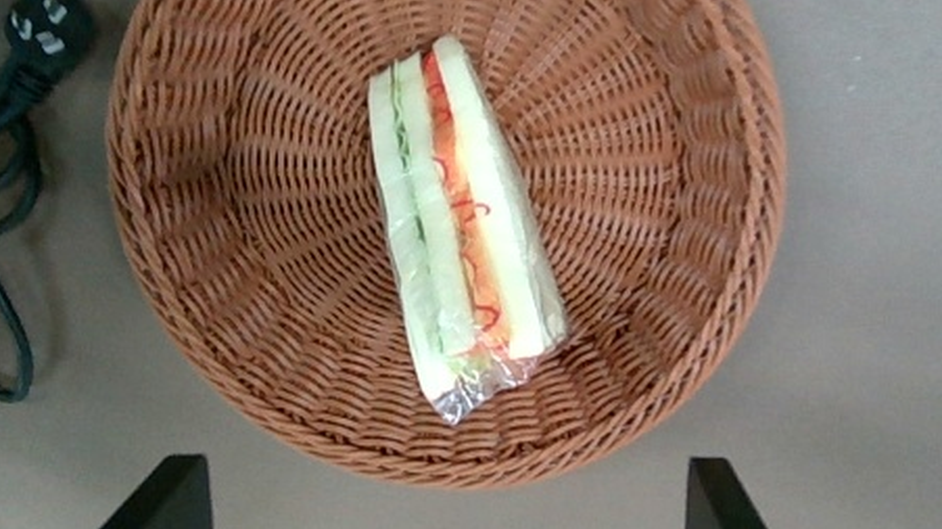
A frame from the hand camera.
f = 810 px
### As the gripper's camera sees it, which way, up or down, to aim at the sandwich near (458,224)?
Up.

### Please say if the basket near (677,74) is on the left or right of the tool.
Right.

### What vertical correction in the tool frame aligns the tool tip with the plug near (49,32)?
Up 9.7 cm.

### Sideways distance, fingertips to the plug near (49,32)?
Left 19.4 cm.

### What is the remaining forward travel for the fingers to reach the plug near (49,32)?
21.5 cm.

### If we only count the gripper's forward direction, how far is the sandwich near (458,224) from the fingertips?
15.2 cm.

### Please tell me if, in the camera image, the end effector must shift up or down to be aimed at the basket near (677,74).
Up.

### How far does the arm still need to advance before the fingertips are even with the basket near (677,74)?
21.3 cm.

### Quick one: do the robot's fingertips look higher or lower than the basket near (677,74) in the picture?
Lower.

